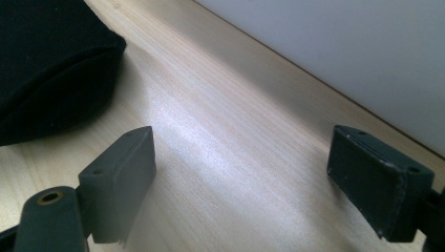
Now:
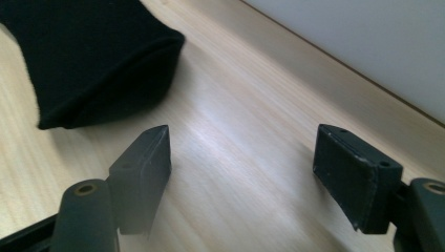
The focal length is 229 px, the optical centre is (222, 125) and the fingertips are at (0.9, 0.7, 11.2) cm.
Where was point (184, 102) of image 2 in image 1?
[128, 112]
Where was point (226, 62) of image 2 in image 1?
[175, 68]
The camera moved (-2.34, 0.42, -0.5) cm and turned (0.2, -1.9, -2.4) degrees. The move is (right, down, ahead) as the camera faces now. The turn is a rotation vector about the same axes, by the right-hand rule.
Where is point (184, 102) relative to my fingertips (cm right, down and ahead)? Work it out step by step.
Same point in image 1: (128, 112)
Lens distortion: small
Corrected for the turn = (128, 112) rotated by (-0.2, 1.9, 2.4) degrees = (137, 109)
Disparity in x = 137 - 184 = -47 px
Pixels from centre = 137 - 222 = -85 px
Depth = (focal length * move right - pixels from centre * move ahead) / disparity = (229 * (-2.34) - (-85) * (-0.5)) / (-47) = (-535.86 - 42.5) / (-47) = -578.36 / (-47) = 12.3 cm
Right of the camera = (x - centre x) * depth / focal length = (184 - 222) * 12.3 / 229 = -2.0 cm
Down from the camera = (y - centre y) * depth / focal length = (102 - 125) * 12.3 / 229 = -1.2 cm
Offset = (right, down, depth) - fingertips = (-2.0, -1.2, 12.3) - (0.9, 0.7, 11.2) = (-2.9, -1.9, 1.1) cm
Would closing now pinch that exact spot? no
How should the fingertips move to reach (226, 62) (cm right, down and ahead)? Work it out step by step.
Same point in image 1: (175, 68)
Lens distortion: small
Corrected for the turn = (175, 68) rotated by (-0.2, 1.9, 2.4) degrees = (185, 67)
Disparity in x = 185 - 226 = -41 px
Pixels from centre = 185 - 222 = -37 px
Depth = (focal length * move right - pixels from centre * move ahead) / disparity = (229 * (-2.34) - (-37) * (-0.5)) / (-41) = (-535.86 - 18.5) / (-41) = -554.36 / (-41) = 13.5 cm
Right of the camera = (x - centre x) * depth / focal length = (226 - 222) * 13.5 / 229 = 0.2 cm
Down from the camera = (y - centre y) * depth / focal length = (62 - 125) * 13.5 / 229 = -3.7 cm
Offset = (right, down, depth) - fingertips = (0.2, -3.7, 13.5) - (0.9, 0.7, 11.2) = (-0.7, -4.4, 2.3) cm
Would closing now pinch that exact spot? no
